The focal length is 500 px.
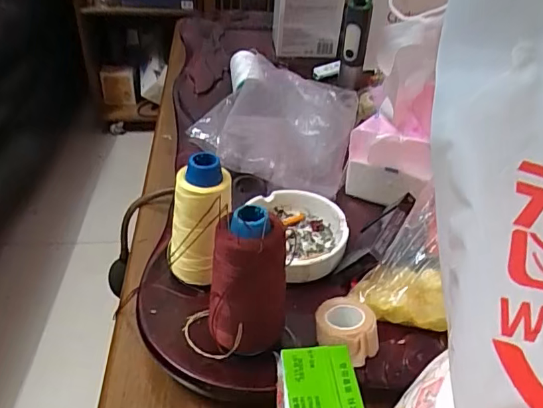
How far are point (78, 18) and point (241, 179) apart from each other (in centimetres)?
103.1

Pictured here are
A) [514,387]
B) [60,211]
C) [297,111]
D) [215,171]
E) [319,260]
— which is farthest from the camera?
[60,211]

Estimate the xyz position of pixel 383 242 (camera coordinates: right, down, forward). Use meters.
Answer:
(0.093, 0.032, 0.416)

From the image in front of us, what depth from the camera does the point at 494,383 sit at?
19.1cm

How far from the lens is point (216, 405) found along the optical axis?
380 millimetres

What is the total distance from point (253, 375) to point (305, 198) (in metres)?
0.187

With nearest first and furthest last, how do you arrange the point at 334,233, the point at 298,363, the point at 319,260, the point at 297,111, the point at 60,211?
the point at 298,363 < the point at 319,260 < the point at 334,233 < the point at 297,111 < the point at 60,211

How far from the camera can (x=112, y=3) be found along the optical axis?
122.1 centimetres

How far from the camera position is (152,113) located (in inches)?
56.87

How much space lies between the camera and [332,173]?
21.45 inches

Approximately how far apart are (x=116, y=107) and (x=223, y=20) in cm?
83.7

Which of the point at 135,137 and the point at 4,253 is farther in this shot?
the point at 135,137

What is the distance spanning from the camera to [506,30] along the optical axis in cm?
19.6

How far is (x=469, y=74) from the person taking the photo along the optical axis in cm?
19.0

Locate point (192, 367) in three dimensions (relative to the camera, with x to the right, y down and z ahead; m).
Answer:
(-0.057, 0.118, 0.362)

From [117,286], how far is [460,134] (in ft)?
1.826

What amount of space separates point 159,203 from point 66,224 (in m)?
0.752

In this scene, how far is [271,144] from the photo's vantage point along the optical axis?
54.2 centimetres

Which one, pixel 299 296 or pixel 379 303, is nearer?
pixel 379 303

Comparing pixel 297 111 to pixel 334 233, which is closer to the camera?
pixel 334 233

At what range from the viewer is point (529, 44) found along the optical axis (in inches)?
7.74

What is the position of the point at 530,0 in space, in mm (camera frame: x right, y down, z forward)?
(101, -79, 196)
